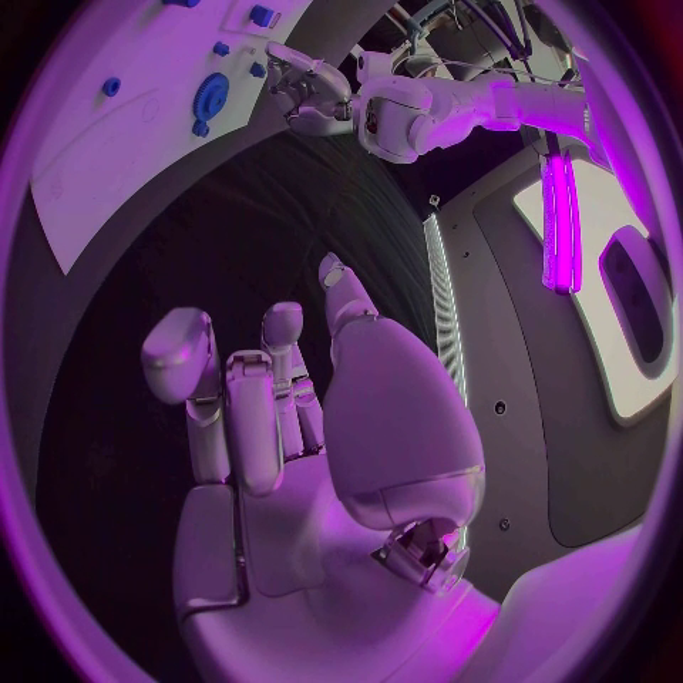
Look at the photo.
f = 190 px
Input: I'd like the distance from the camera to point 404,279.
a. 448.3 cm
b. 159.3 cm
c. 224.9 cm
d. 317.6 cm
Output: b.
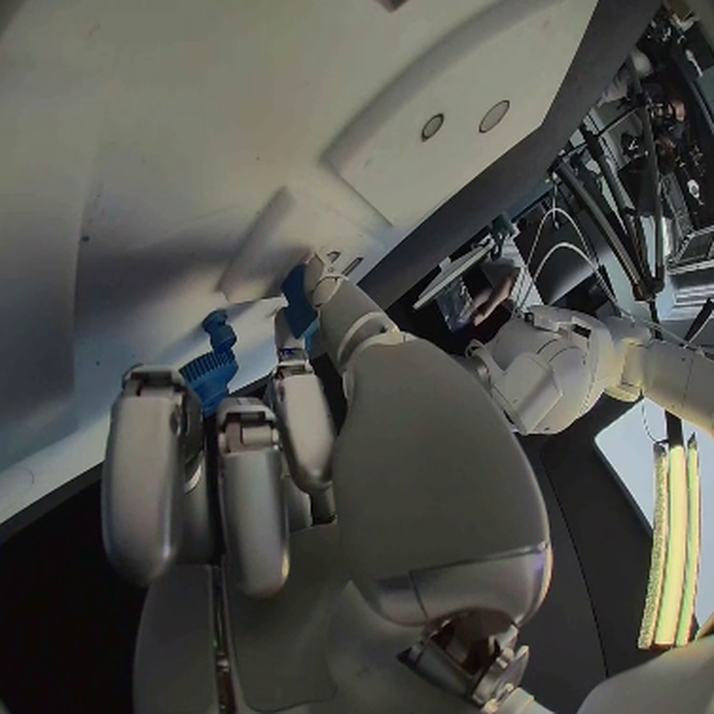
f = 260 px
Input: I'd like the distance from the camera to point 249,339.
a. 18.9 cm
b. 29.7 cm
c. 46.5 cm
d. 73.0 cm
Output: a.
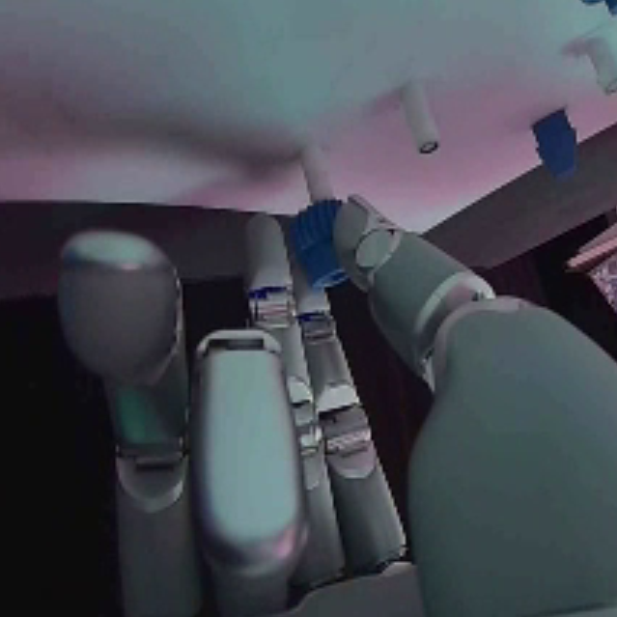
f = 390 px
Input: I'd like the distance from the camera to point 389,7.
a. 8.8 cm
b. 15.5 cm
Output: a.
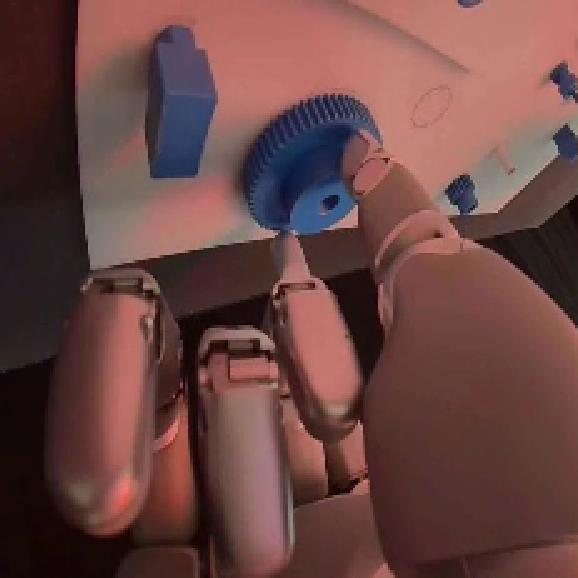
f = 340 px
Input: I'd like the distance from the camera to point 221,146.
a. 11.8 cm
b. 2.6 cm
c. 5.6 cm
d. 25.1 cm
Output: a.
